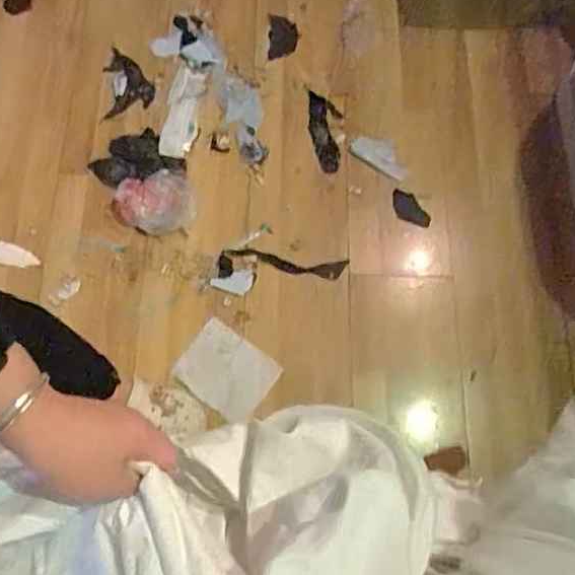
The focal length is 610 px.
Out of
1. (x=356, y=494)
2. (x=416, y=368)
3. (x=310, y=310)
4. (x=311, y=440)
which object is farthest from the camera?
(x=416, y=368)

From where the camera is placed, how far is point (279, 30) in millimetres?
1342

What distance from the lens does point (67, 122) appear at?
1.270 m

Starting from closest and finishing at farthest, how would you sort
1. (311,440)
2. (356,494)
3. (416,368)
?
(356,494)
(311,440)
(416,368)

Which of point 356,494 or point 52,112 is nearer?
point 356,494

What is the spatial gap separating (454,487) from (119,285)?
0.790 metres

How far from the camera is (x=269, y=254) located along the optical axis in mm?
1232

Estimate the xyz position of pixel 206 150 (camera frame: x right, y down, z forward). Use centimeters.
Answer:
(-17.1, -28.8, 126.5)

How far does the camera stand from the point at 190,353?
3.822ft

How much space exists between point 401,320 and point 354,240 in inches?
8.12

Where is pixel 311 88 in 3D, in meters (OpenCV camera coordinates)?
(0.054, -0.448, 1.368)

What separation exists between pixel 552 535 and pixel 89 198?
40.43 inches

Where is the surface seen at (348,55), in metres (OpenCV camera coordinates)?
(0.141, -0.542, 1.420)

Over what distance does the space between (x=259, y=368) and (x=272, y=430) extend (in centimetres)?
58.9

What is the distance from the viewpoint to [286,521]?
1.514 feet

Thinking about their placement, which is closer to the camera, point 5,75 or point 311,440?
point 311,440

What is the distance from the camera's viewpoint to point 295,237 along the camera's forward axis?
125.4 centimetres

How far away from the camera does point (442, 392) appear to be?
135.2 cm

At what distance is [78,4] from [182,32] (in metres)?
0.231

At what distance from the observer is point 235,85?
130.3cm

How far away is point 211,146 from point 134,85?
0.679 ft

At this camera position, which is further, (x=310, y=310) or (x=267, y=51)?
(x=267, y=51)

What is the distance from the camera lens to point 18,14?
1.285 metres
